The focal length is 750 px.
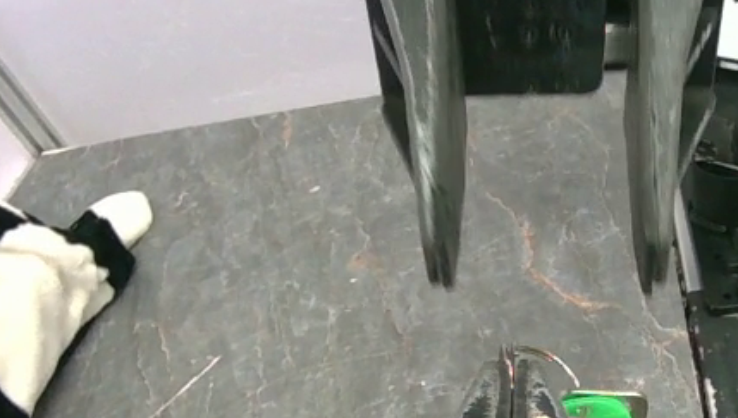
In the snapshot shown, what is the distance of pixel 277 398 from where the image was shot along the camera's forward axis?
572mm

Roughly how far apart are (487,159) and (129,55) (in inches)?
17.54

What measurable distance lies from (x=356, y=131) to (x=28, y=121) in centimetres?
42.1

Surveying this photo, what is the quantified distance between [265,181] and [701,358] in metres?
0.47

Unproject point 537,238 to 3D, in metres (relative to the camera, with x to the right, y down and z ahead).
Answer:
(0.140, 0.023, 0.606)

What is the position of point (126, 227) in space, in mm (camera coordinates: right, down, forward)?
(-226, 21, 776)

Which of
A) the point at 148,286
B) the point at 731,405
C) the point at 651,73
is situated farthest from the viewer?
the point at 148,286

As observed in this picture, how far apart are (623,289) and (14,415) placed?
18.15 inches

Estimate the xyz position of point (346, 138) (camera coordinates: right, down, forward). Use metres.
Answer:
(-0.019, -0.072, 0.805)

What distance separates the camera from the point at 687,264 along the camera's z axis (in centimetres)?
53.0

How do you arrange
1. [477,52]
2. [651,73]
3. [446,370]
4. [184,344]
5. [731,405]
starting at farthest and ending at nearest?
[184,344] > [446,370] > [731,405] > [477,52] > [651,73]

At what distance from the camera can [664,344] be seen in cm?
48.7

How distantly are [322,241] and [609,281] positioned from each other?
26.7cm

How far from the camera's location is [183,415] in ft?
1.94

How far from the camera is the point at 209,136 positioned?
0.89 meters

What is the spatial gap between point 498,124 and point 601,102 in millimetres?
104

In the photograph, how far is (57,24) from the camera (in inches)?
35.79

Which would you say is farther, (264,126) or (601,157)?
(264,126)

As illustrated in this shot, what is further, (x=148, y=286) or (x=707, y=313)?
(x=148, y=286)

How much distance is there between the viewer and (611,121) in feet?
2.26

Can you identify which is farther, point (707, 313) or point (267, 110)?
point (267, 110)

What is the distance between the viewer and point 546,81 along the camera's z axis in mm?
200

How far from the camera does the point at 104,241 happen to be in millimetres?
741
